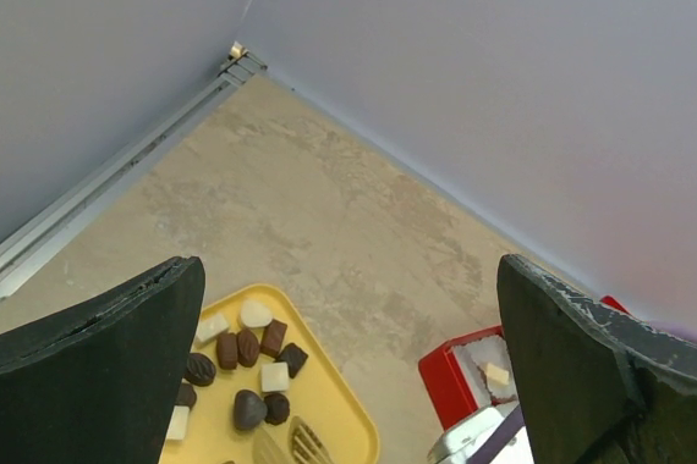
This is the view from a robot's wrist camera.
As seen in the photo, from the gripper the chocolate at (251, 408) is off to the left.
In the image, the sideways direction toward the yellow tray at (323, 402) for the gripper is left.
